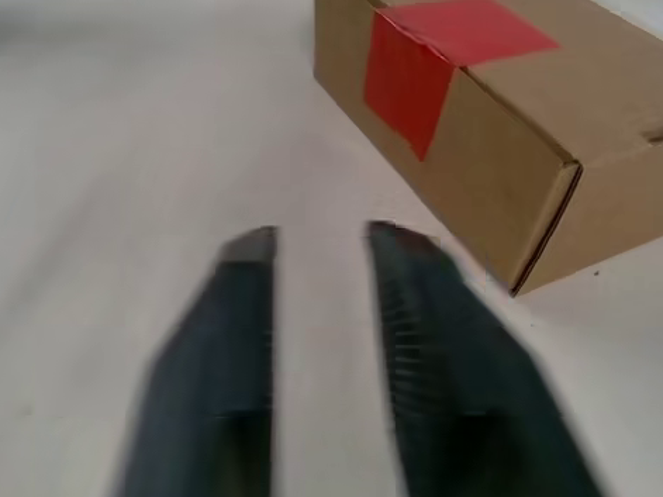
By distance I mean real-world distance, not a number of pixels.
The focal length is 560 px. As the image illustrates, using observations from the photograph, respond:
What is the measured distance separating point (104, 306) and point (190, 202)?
52mm

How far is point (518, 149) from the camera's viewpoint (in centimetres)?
17.2

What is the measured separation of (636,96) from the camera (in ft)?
0.61

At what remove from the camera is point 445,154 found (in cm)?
20.2

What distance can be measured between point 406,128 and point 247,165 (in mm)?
65

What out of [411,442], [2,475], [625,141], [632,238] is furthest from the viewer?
[632,238]

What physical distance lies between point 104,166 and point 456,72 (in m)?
0.14

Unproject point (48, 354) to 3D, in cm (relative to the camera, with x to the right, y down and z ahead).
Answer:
(-8.1, 3.0, 15.7)

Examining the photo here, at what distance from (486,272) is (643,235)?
0.204 ft

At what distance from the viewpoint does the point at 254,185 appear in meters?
0.21

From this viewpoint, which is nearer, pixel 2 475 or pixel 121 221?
pixel 2 475

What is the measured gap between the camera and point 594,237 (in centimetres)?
19.1

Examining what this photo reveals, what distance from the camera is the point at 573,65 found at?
195 millimetres

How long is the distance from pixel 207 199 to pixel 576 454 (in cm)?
16.8

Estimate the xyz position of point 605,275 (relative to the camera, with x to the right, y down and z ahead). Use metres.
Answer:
(0.096, 0.009, 0.204)

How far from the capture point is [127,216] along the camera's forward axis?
196 mm

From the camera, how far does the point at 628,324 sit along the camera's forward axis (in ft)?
0.62

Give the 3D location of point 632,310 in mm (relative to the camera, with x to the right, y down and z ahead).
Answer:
(99, 20, 193)

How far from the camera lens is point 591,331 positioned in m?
0.18

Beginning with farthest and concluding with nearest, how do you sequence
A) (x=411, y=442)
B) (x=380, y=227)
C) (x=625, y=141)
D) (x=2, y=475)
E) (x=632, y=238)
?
(x=632, y=238), (x=625, y=141), (x=2, y=475), (x=380, y=227), (x=411, y=442)

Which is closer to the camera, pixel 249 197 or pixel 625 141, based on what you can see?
pixel 625 141

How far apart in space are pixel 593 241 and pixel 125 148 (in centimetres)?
17.7

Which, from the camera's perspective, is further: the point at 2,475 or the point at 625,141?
the point at 625,141
